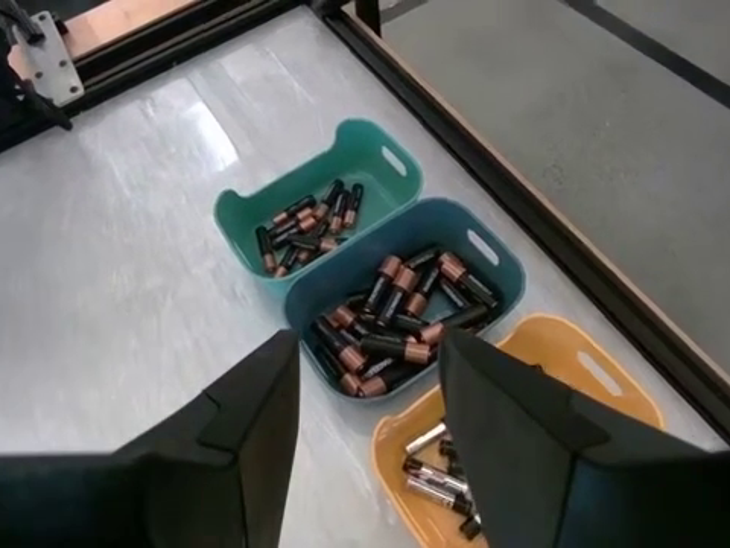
Depth estimate for the spot at (668, 169), please.
1428 millimeters
Depth to the spot at (400, 280), please.
375 millimeters
Distance of the spot at (46, 28) from the lens?
579 millimeters
The spot at (479, 98) is how far from the spot at (552, 69)?
269 millimeters
What is the distance between the camera and the spot at (479, 98)?
1612 millimeters
Which is nearer in depth, the spot at (186, 361) or the spot at (552, 69)?
the spot at (186, 361)
